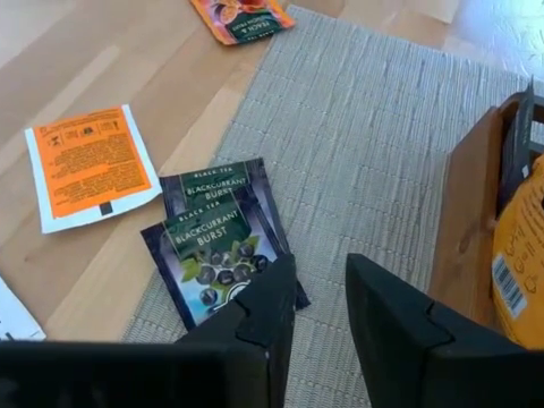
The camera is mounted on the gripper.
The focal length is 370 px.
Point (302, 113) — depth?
27 cm
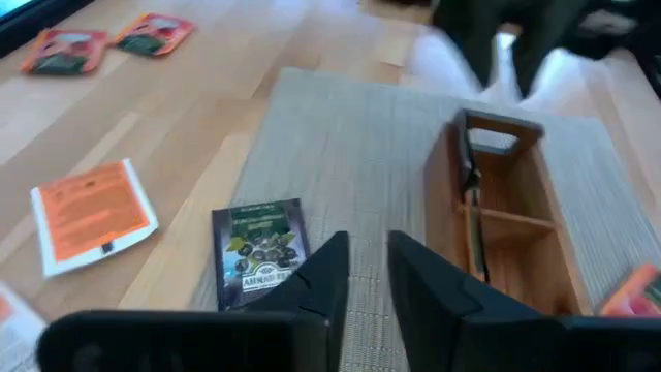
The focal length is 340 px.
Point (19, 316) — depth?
18 cm
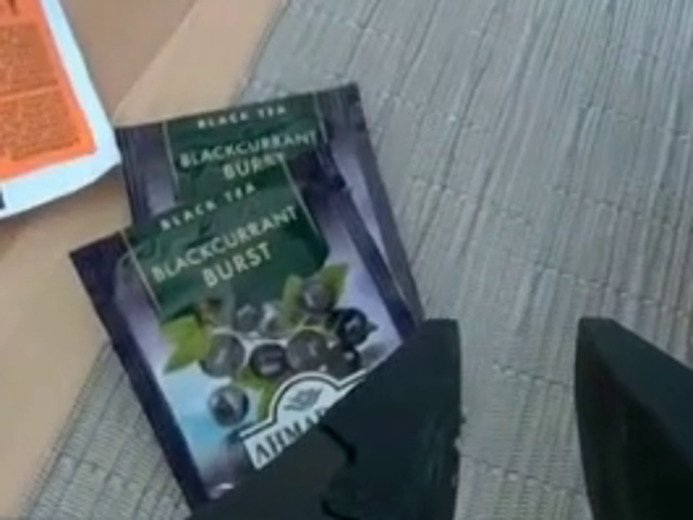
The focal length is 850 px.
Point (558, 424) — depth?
21 cm
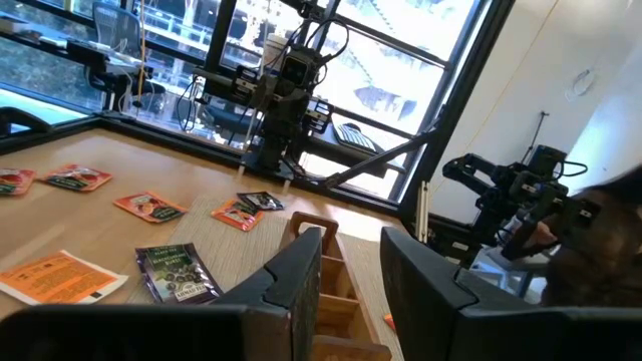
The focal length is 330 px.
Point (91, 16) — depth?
280 cm
